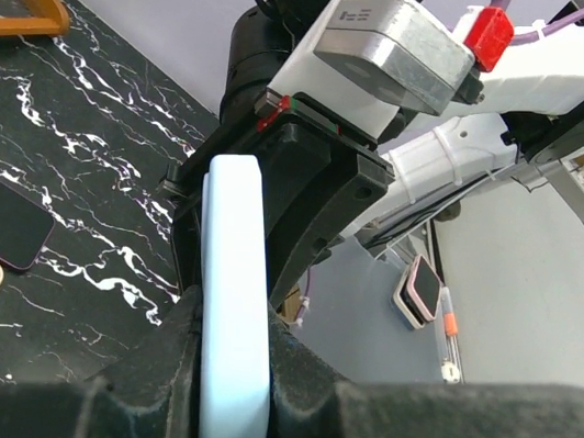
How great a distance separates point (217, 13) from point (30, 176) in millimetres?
382

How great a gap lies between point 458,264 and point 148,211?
296.4 centimetres

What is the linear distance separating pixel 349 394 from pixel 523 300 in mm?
3043

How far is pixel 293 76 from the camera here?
0.20 meters

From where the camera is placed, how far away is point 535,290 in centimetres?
276.2

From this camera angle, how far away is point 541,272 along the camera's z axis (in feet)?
9.21

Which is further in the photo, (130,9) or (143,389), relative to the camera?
(130,9)

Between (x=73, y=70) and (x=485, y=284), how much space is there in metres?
2.88

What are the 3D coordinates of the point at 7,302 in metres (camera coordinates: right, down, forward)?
(-0.238, 0.069, 0.367)

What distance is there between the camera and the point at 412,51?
0.16 meters

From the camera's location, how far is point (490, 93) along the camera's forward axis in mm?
383

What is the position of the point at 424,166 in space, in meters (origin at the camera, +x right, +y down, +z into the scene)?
(0.133, -0.053, 0.505)

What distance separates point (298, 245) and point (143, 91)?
1.679 ft

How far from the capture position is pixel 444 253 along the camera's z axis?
3345 mm

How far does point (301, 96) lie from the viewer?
204 mm

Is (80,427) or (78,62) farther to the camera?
(78,62)

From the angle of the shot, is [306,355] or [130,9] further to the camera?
[130,9]

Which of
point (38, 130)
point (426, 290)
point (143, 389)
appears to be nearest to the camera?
point (143, 389)

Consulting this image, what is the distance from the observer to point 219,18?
692mm

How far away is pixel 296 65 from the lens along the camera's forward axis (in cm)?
19.8

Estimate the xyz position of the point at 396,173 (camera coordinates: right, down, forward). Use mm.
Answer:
(107, -46, 510)

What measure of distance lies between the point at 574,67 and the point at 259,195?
38.3 centimetres

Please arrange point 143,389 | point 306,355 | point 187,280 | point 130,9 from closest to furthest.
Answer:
1. point 143,389
2. point 306,355
3. point 187,280
4. point 130,9
